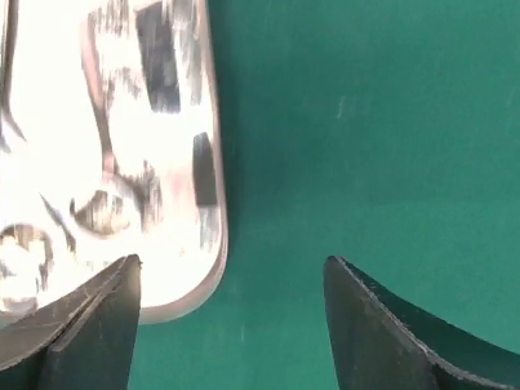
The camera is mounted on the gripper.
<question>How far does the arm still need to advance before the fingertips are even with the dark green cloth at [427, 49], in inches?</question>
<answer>1.9 inches from the fingertips.</answer>
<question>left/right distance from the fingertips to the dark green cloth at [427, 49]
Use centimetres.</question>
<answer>That's 5.8 centimetres to the right.</answer>
